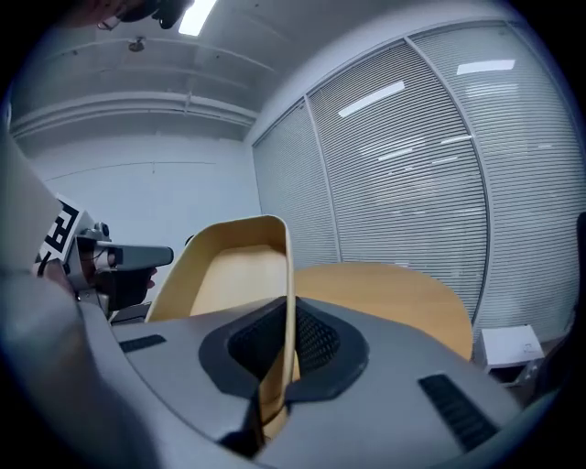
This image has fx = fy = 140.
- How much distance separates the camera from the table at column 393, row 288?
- 507 millimeters
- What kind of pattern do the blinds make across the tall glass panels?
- Thin horizontal stripes
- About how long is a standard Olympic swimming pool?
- 50 metres
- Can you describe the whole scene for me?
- A grey gripper with dark, textured pads is holding a cream-coloured tray in an indoor room. Behind it are a rounded wooden tabletop, a plain white wall and tall glass panels with closed blinds. At the left is another device with a black-and-white square marker on it.
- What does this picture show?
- It shows a wide-angle view of a gripper holding a cream-coloured tray in a room with a wooden tabletop and tall windows with blinds.
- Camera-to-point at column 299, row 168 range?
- 1328 millimeters
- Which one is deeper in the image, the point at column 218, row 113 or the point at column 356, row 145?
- the point at column 218, row 113
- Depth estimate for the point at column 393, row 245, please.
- 834 millimeters
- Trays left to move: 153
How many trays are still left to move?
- 153 trays
